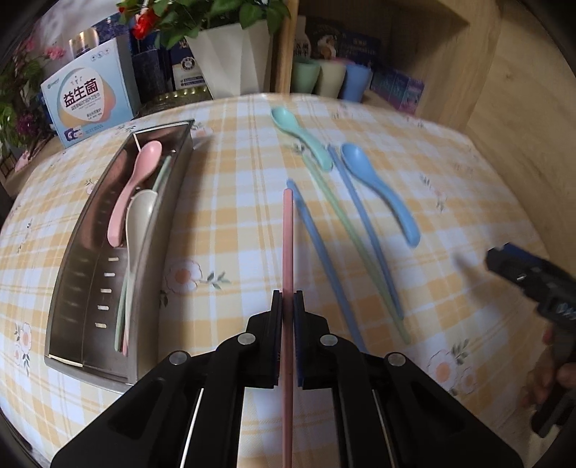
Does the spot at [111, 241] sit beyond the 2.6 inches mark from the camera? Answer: yes
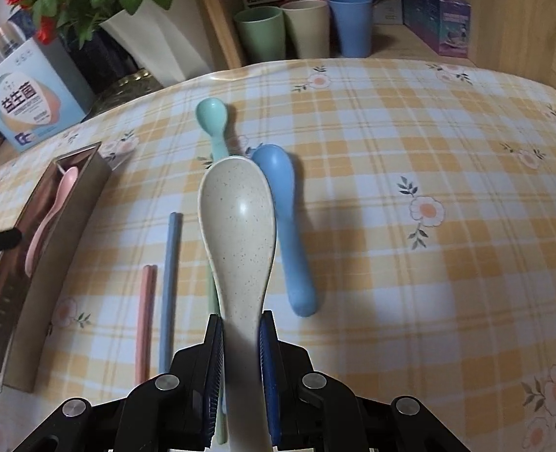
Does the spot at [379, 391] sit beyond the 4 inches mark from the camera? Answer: yes
